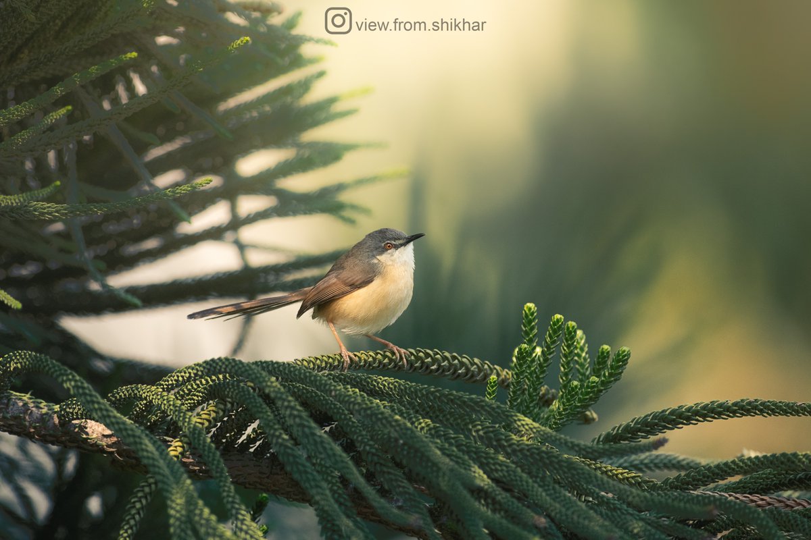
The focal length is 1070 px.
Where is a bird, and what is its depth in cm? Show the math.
Position in the image: (350, 291)
Edges: (188, 317), (412, 273)
Size in pixels = √((412 - 188)² + (317 - 273)²) = 228 px
Physical size ≈ 11.3 cm
Distance from the camera = focal length · physical size / size in pixels = 1070 · 11.3 / 228 = 53.0 cm
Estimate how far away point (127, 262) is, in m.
0.47
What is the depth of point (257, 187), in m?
0.47
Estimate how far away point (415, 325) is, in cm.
57.1
